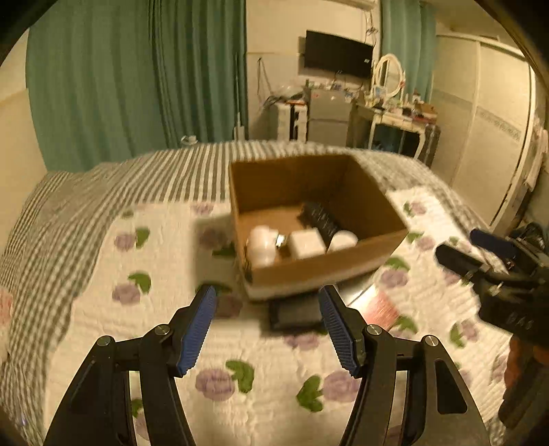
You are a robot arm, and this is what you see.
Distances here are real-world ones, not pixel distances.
Checking: how far is pixel (424,290) from pixel (383,196)?
~16.8cm.
Point to a pink packet, then give the depth in centimetres.
(381,307), 25.3cm
what is distance of the cardboard box at (357,264) to the camera
~24.5cm.
